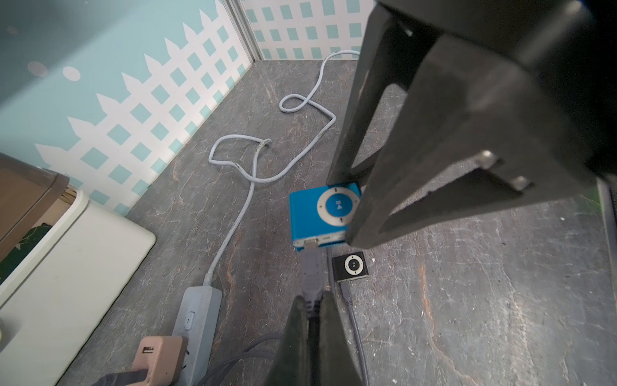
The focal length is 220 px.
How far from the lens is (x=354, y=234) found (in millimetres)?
95

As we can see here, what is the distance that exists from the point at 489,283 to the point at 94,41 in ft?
2.282

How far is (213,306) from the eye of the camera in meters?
0.281

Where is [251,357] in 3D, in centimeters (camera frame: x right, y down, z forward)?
(-7.2, 19.0, 25.6)

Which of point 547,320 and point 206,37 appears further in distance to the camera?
point 206,37

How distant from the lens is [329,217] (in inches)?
4.20

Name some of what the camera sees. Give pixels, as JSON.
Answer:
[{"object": "grey cable plug", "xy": [312, 267]}]

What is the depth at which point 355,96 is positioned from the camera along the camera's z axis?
89 mm

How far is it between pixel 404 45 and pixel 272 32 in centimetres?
67.1

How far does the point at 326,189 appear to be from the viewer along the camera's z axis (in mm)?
117

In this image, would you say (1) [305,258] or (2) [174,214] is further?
(2) [174,214]

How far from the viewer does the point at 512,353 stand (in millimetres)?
203

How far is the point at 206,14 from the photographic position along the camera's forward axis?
1.793 ft

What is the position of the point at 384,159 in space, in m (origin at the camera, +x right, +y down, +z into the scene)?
(0.024, -0.009, 0.071)

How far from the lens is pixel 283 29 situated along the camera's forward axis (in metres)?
0.599

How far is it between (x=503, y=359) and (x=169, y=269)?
0.438 metres

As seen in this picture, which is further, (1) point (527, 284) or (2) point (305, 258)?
(1) point (527, 284)
